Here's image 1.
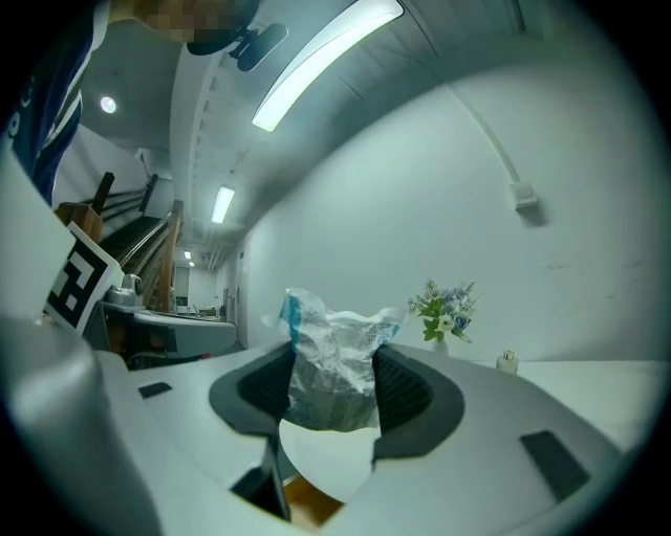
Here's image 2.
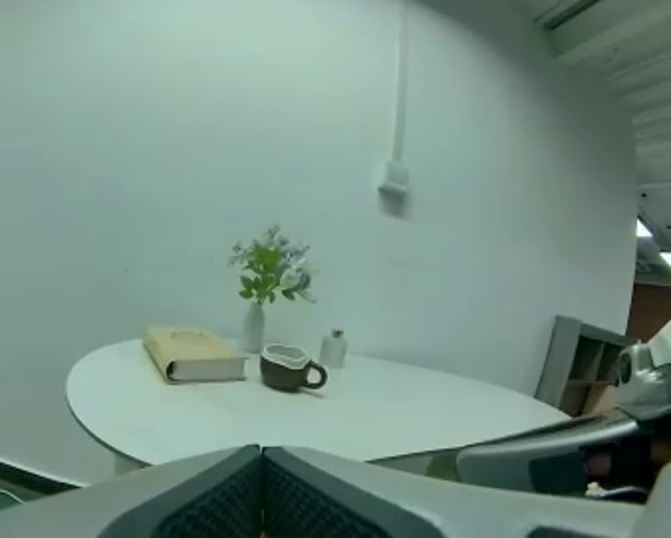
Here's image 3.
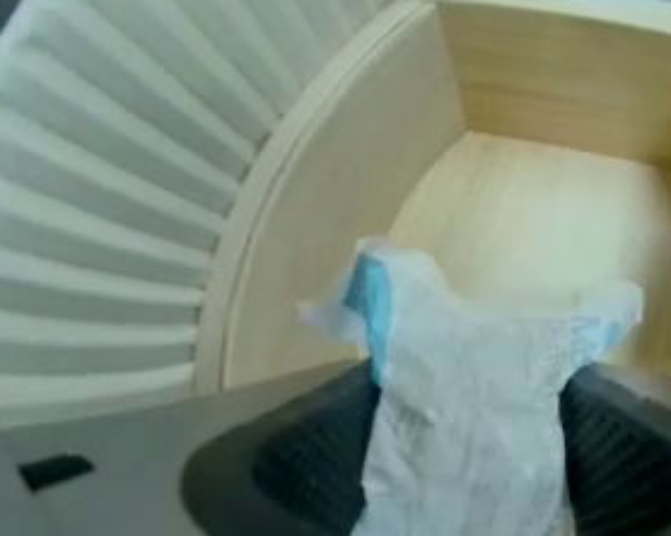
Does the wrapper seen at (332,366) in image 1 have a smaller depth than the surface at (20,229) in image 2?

Yes.

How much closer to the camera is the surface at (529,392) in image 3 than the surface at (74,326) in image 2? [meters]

0.59 m.

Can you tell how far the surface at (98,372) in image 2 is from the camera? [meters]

Approx. 0.37 m.

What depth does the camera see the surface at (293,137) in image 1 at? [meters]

Approx. 1.34 m.

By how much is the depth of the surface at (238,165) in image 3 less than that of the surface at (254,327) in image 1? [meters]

1.93 m.

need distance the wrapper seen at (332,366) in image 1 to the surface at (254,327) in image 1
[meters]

Approx. 2.42 m.

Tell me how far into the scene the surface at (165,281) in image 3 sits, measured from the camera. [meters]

Approx. 0.11 m.

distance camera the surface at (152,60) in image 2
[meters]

Approx. 0.74 m.

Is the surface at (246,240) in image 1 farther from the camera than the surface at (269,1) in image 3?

Yes.

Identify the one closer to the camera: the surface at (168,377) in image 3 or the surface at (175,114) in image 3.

The surface at (175,114) in image 3.

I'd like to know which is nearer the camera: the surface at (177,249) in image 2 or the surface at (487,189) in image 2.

The surface at (177,249) in image 2.

